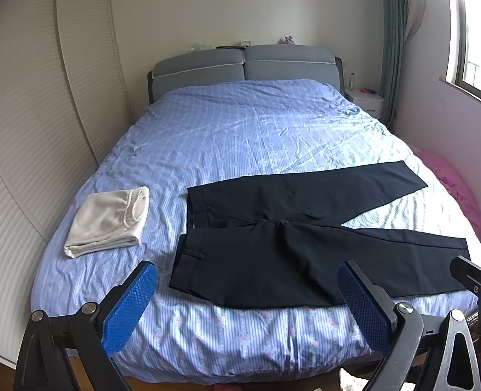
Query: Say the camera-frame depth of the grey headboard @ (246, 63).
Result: It's 172.9 cm away.
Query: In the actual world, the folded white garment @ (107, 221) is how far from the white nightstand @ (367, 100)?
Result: Roughly 237.5 cm.
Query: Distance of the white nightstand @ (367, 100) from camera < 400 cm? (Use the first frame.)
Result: Yep
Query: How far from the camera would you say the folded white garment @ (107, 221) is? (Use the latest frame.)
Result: The depth is 62.3 cm.
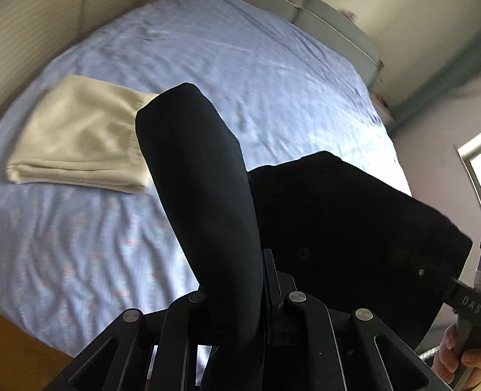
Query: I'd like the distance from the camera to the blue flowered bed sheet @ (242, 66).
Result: Roughly 69.0 cm.
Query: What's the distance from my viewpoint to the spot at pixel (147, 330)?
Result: The spot at pixel (147, 330) sits about 6.3 cm away.
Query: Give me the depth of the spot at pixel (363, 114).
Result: About 108.0 cm.
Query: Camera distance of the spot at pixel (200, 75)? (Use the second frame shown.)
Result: 56.6 cm from the camera.
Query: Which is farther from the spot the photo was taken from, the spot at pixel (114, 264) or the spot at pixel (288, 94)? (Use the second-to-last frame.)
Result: The spot at pixel (288, 94), it's more distant.
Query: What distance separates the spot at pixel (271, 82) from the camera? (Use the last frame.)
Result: The depth is 72.1 cm.
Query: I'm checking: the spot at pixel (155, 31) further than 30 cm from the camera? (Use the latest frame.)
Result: Yep
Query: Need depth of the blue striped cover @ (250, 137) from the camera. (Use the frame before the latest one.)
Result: It's 99.5 cm away.
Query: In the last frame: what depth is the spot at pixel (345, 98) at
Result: 105.9 cm from the camera.
